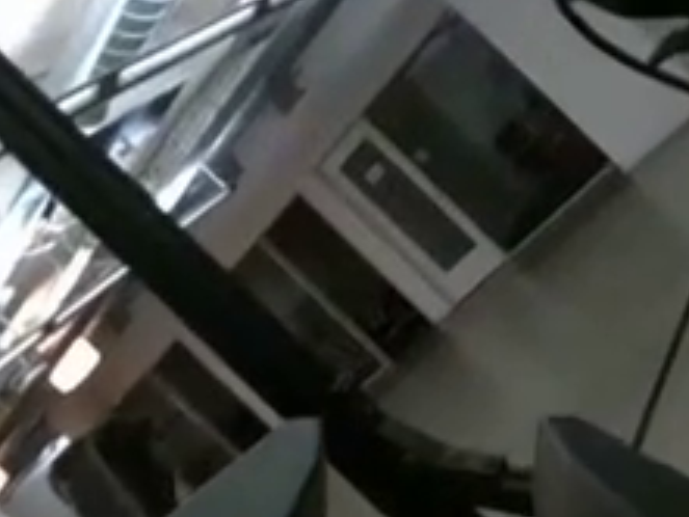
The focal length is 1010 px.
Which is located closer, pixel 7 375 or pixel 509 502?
pixel 509 502

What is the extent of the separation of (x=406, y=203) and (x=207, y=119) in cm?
119.2

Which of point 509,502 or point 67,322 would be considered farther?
point 67,322

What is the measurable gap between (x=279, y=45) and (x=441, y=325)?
179.3 centimetres

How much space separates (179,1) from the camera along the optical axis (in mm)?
4936

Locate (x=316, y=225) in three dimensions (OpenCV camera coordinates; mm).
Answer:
(-157, -177, 5520)

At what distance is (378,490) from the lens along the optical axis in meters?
0.60

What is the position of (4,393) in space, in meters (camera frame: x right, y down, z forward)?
(-1.800, 0.718, 5.263)

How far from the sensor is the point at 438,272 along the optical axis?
547.5 cm

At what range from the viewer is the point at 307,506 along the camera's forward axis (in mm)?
83

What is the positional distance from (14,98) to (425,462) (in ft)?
1.07

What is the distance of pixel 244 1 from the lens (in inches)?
203.47

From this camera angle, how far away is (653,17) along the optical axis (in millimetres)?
467

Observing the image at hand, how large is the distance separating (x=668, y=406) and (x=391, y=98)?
2609 millimetres

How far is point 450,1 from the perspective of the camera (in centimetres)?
547.4

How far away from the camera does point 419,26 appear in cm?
551.7

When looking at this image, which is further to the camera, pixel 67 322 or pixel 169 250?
pixel 67 322

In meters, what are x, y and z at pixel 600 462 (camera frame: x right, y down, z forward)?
(0.023, 0.019, 0.091)

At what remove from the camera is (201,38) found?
4965 millimetres

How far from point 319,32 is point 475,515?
513.7cm

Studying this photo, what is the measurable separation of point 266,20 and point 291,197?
956 millimetres
